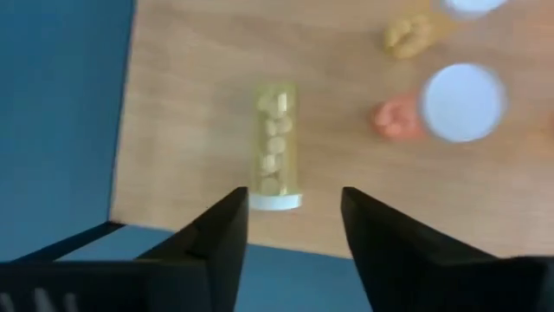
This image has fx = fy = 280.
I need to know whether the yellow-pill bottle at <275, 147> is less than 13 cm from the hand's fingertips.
Yes.
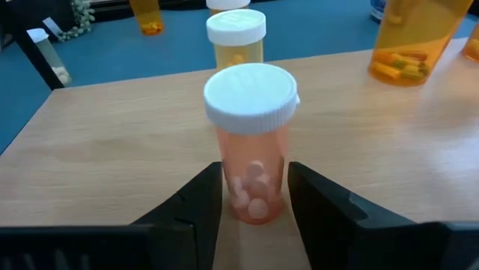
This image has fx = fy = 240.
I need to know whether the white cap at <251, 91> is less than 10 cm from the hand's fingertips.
Yes.
